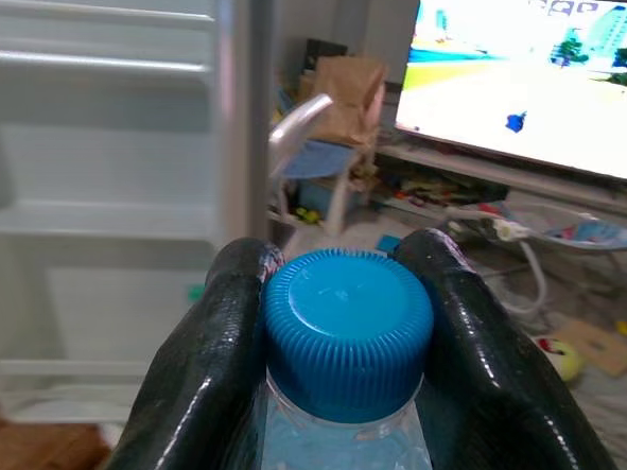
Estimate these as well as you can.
Which object lies further away from the lens, the spot at [180, 195] or the spot at [224, 47]?
[A] the spot at [224, 47]
[B] the spot at [180, 195]
B
Compute the depth of the spot at [389, 348] in camera coordinates.
[A] 0.07 meters
[B] 0.03 meters
A
Depth of the spot at [90, 438] minus depth of the spot at [153, 11]?
[A] 0.28 meters
[B] 0.56 meters
[C] 0.40 meters
C
Identify the one closer to the camera: the spot at [44, 174] or the spot at [170, 57].
[A] the spot at [170, 57]
[B] the spot at [44, 174]
A
How far is the spot at [153, 11] located from the spot at [180, 195]?
[A] 0.24 meters
[B] 0.44 meters
[C] 0.81 meters
[D] 0.13 meters
A
